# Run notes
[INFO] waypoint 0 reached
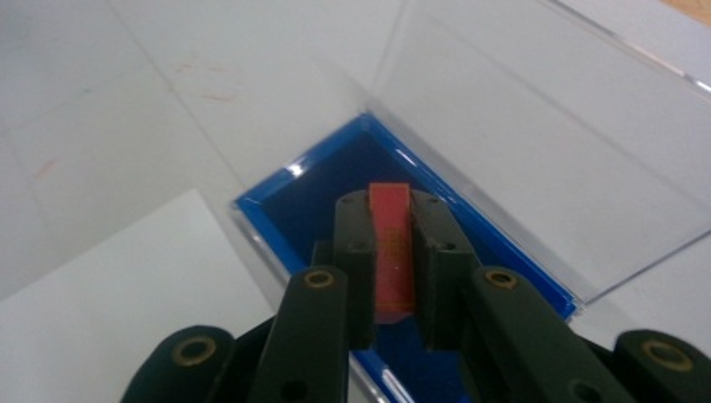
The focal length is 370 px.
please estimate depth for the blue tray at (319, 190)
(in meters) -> ~0.173 meters
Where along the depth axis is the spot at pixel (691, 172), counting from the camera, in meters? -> ~0.191 meters
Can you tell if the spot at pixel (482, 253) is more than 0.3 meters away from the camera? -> No
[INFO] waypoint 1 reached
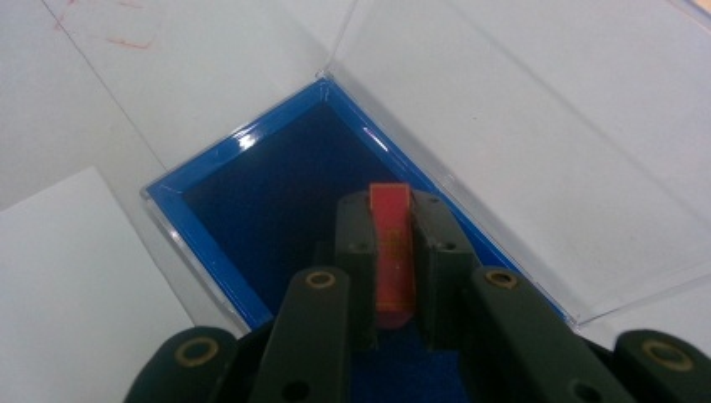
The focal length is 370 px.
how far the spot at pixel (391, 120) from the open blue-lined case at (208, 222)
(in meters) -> ~0.091 meters
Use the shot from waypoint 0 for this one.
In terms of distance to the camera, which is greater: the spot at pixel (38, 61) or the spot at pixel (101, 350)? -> The spot at pixel (38, 61)
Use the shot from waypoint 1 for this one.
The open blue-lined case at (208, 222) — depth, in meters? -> ~0.124 meters
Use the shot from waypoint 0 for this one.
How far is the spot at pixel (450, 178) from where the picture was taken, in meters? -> ~0.193 meters
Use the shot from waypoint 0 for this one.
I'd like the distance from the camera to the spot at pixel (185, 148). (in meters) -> ~0.205 meters
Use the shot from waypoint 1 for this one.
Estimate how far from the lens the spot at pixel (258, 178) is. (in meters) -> ~0.132 meters
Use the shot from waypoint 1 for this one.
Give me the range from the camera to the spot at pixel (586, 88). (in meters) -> ~0.190 meters
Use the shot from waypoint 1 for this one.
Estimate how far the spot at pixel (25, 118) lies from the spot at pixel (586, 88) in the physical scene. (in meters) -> ~0.260 meters
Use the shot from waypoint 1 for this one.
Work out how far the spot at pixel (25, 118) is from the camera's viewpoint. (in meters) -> ~0.147 meters
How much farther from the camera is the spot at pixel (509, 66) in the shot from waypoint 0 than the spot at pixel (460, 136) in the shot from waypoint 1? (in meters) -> 0.058 meters
